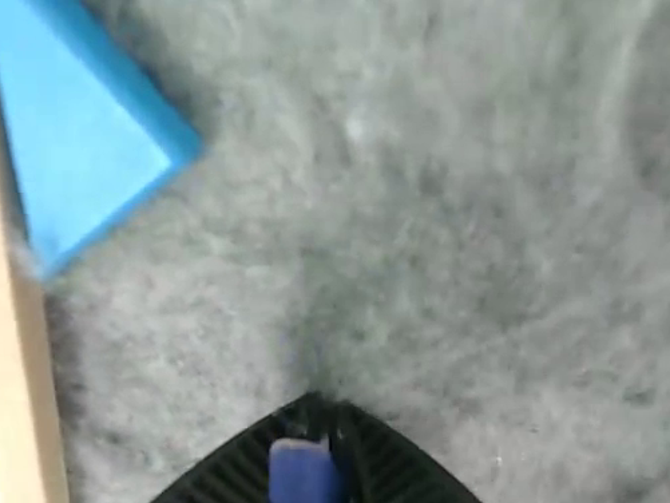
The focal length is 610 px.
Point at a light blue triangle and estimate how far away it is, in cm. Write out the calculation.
Position in the image: (74, 126)
Edges: (7, 139), (169, 104)
Apparent size = sqrt((169 - 7)^2 + (139 - 104)^2) = 166 px
Actual size: about 2.2 cm
Distance = focal length * actual size / apparent size = 610 * 2.2 / 166 = 8.1 cm
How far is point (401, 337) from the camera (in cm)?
10.6
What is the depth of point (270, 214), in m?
0.094
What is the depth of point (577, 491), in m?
0.124
